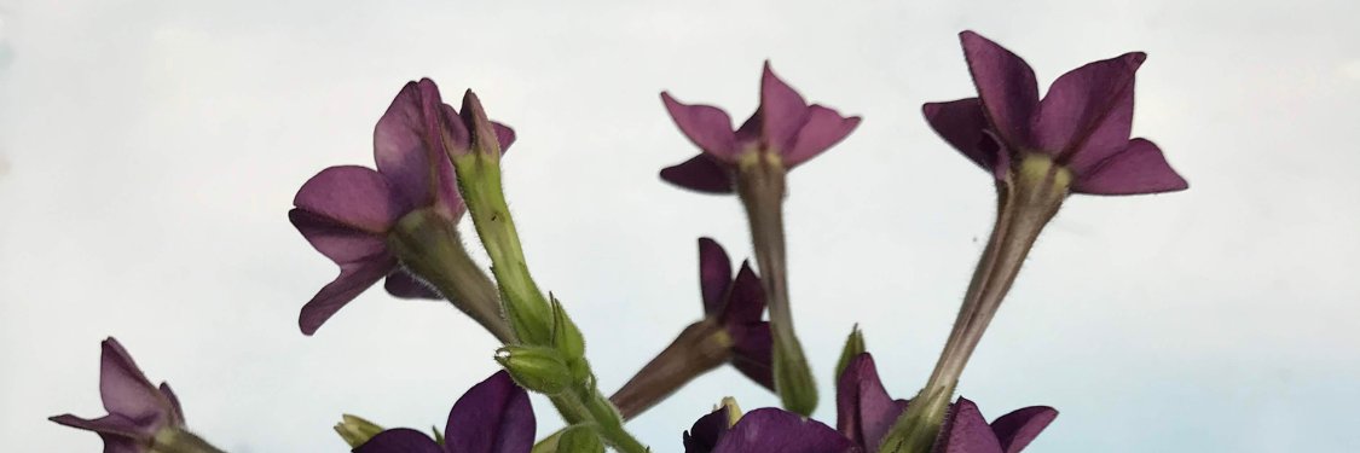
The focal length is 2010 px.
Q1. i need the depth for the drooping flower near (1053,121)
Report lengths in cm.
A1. Estimated at 32.3cm.

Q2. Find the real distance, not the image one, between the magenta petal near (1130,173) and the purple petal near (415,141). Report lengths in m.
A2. It comes to 0.117m.

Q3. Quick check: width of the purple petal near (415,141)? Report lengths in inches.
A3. I'd put it at 0.6in.

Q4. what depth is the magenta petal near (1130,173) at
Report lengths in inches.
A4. 13.0in.

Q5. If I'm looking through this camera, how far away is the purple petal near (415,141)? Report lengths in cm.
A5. I'd say 32.8cm.

